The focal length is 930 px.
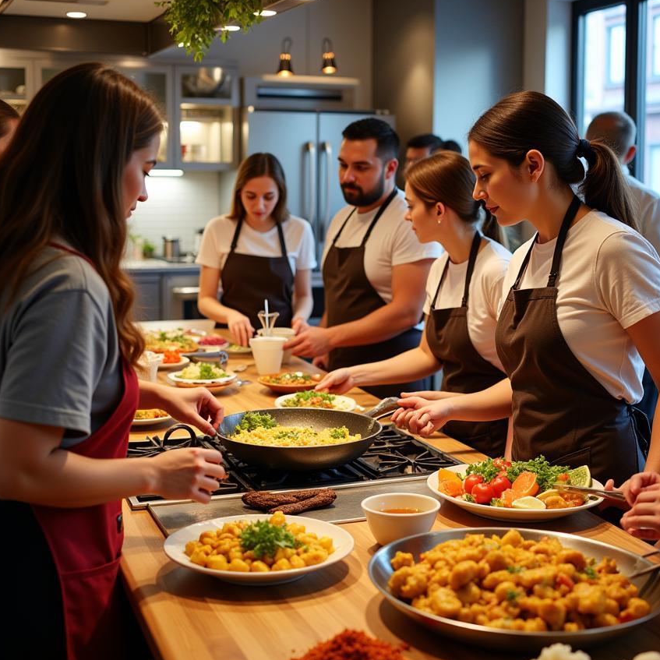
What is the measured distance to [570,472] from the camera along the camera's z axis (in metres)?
1.97

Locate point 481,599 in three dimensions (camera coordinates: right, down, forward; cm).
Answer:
(23, 40, 139)

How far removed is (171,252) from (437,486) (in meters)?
5.63

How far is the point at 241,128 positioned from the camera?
23.9 feet

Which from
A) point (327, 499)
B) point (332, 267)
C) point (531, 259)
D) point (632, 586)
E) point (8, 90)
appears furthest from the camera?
point (8, 90)

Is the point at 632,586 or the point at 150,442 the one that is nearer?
the point at 632,586

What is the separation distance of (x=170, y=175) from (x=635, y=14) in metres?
3.74

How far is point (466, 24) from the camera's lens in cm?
707

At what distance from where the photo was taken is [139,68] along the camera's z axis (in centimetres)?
685

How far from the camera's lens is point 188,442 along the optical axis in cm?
252

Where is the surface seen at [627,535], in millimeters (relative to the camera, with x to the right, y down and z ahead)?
(591, 408, 1853)

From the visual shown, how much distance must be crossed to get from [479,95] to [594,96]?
87 cm

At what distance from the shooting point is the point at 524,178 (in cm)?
228

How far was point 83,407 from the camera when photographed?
139cm

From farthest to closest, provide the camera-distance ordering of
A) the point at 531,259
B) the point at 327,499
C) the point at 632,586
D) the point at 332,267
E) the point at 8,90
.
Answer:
1. the point at 8,90
2. the point at 332,267
3. the point at 531,259
4. the point at 327,499
5. the point at 632,586

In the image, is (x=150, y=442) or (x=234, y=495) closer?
(x=234, y=495)

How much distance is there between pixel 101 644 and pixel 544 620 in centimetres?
79

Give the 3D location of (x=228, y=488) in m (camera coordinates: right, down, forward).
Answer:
(-0.23, 0.36, 2.12)

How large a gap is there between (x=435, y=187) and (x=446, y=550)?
1.77m

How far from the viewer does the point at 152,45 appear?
6.67 meters

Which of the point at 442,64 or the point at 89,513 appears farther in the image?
the point at 442,64

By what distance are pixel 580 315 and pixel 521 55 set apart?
18.5 feet

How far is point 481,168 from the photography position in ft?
7.71
